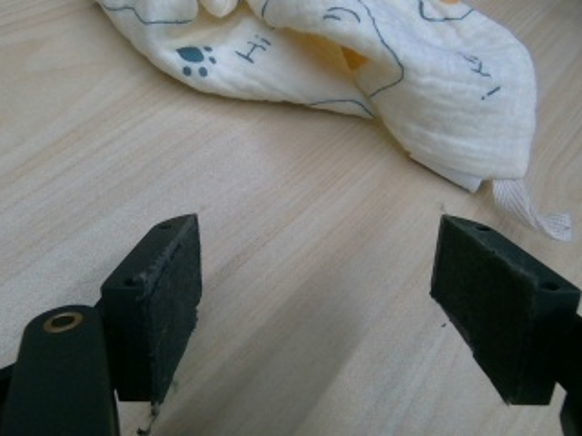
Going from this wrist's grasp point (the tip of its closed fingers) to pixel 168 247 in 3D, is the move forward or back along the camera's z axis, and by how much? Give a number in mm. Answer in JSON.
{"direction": "back", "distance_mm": 37}

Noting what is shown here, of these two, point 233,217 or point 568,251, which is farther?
point 568,251

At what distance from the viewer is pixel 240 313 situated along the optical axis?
117mm

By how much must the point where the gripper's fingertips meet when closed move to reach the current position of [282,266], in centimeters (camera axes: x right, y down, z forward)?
(-1.0, 0.8, 1.3)

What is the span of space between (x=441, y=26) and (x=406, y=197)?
0.250ft

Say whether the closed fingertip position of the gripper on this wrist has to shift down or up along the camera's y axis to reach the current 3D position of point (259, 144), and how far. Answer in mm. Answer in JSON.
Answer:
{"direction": "up", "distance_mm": 34}

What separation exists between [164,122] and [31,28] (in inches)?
2.42

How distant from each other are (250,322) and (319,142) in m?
0.073

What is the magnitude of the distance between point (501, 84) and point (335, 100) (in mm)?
59

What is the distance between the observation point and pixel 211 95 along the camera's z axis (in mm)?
148

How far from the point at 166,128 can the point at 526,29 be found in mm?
210

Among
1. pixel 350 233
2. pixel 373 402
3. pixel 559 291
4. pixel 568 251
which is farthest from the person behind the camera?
pixel 568 251

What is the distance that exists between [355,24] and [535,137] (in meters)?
0.117

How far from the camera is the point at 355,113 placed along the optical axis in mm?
155

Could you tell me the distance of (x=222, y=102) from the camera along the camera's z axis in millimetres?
148

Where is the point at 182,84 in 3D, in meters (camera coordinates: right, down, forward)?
(-0.040, -0.050, 0.146)

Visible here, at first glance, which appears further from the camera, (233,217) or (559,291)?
(233,217)

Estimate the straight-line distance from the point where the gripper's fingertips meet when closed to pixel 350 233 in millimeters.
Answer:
27

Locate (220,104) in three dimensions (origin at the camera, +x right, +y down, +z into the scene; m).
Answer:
(-0.026, -0.043, 0.147)

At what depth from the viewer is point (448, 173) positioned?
0.155 m

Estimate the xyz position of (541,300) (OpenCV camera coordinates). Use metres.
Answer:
(0.042, 0.014, 0.066)

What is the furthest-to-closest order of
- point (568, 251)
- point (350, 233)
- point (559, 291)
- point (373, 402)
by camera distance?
point (568, 251) > point (350, 233) > point (373, 402) > point (559, 291)

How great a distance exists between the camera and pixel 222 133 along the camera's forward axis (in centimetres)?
14.2

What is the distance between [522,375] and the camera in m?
0.070

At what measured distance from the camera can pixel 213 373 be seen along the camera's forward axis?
108 mm

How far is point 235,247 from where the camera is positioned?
125mm

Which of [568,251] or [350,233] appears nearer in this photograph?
[350,233]
